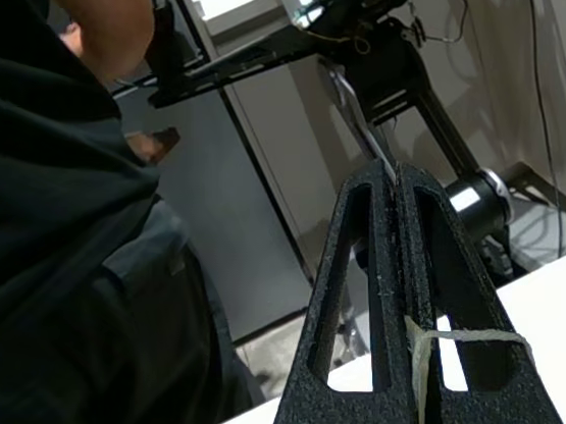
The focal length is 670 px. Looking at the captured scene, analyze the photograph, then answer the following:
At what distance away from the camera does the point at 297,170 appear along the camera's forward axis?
69.87 inches

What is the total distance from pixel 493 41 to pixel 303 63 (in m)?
0.48

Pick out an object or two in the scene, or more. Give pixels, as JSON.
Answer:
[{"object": "thin white string", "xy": [470, 337]}]

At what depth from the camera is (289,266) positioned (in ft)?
6.09

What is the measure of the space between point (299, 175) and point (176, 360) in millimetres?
1135

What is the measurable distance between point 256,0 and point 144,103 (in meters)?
0.35

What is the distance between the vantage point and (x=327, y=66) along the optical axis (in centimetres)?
124.6

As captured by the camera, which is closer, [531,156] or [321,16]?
[321,16]

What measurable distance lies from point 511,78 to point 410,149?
1.011 ft

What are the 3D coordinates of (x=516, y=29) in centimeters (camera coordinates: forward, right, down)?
(149.4, 54.3, -42.3)

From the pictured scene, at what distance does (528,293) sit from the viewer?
466 mm

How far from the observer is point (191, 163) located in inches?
65.51

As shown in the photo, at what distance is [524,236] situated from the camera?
1.52 meters

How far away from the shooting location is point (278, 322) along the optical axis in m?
1.88

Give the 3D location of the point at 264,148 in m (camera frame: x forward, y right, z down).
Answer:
(1.728, -0.042, -0.164)

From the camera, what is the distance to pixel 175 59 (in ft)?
4.00

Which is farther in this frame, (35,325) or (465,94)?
(465,94)

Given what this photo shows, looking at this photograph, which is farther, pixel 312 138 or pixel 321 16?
pixel 312 138
